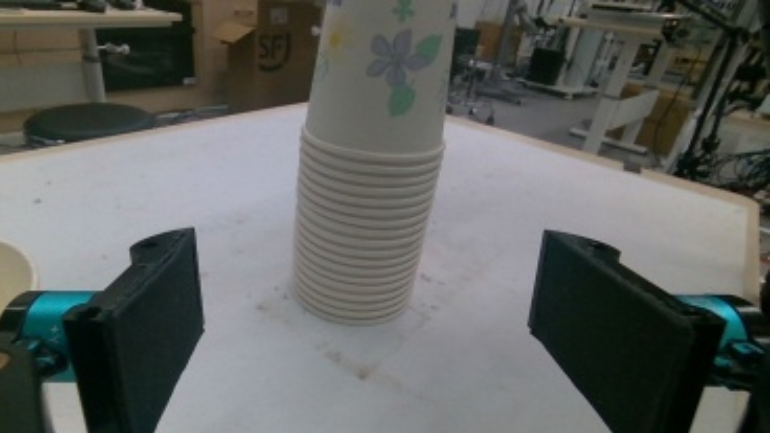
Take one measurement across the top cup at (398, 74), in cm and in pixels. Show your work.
Actual span ~ 5.8 cm
Edge pixels: (317, 65), (448, 80)
Span in the image = sqrt((448 - 317)**2 + (80 - 65)**2) = 132 px
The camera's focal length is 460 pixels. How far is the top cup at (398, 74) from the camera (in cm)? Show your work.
Distance = focal length * actual span / span in the image = 460 * 5.8 / 132 = 20.2 cm
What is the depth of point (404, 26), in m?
0.179
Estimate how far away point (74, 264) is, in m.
0.269
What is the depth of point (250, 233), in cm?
31.9
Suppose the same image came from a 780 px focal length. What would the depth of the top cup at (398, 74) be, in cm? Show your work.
Distance = focal length * actual span / span in the image = 780 * 5.8 / 132 = 34.3 cm
